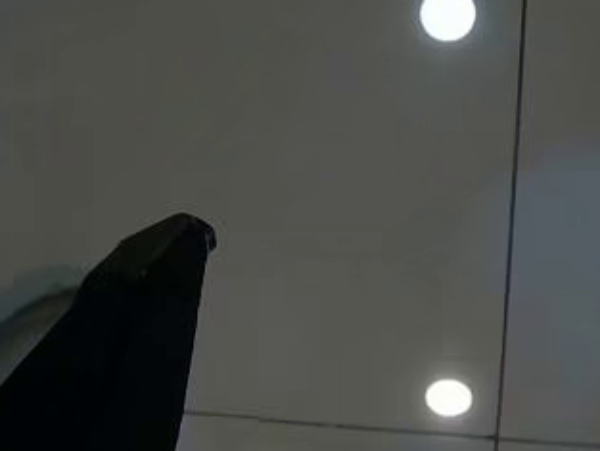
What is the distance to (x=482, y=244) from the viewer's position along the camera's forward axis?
697 mm

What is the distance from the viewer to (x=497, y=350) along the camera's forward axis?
2.509 feet

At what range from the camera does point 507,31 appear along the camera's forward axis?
1.932ft

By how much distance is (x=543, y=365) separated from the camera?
73.6 centimetres

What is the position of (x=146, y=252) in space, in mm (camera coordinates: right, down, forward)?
(-18, 3, 98)

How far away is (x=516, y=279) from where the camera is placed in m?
0.696

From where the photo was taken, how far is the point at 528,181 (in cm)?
64.8

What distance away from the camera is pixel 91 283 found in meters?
0.092

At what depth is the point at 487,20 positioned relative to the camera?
23.12 inches

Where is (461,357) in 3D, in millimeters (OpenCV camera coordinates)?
(161, 131, 782)

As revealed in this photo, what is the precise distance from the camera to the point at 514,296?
2.318 feet

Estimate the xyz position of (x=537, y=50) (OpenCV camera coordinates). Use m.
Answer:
(0.188, -0.137, 0.592)
